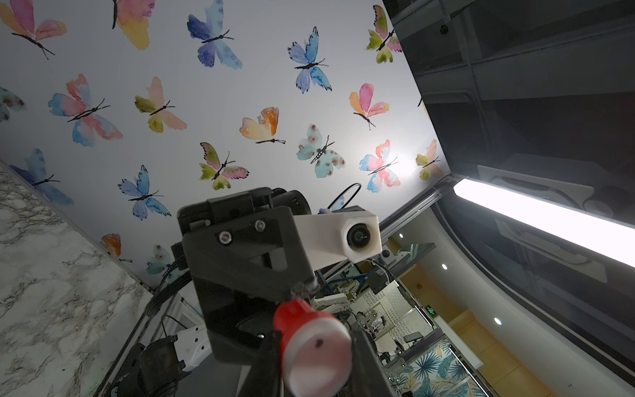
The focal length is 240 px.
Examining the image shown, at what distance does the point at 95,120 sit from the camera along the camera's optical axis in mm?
578

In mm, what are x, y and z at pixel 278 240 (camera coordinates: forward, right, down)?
(131, -21, 21)

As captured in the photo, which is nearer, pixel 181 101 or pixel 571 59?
pixel 181 101

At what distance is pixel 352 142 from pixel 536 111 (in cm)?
235.7

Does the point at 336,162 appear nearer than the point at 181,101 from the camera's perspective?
No

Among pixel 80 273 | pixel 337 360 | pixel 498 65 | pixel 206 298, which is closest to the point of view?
pixel 337 360

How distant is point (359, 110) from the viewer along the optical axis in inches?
27.49

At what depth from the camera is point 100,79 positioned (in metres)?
0.558

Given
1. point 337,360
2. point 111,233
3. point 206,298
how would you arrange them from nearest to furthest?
point 337,360, point 206,298, point 111,233

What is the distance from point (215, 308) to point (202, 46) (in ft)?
2.110

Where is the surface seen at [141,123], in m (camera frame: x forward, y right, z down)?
(0.600, -0.445, -0.178)

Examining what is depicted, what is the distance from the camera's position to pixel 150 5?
540 millimetres

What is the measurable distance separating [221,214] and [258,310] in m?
0.057

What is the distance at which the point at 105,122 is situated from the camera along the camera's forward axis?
0.584 meters

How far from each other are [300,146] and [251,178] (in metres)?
0.166

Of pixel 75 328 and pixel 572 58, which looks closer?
pixel 75 328

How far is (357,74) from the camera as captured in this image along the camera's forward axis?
67.0cm

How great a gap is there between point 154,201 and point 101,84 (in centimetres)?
28.3

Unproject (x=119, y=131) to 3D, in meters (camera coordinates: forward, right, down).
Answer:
(0.596, -0.499, -0.157)

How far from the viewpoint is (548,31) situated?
1908 millimetres

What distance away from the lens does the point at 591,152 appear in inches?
78.74

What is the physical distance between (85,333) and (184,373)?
0.779 feet

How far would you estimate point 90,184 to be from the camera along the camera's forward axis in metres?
0.614
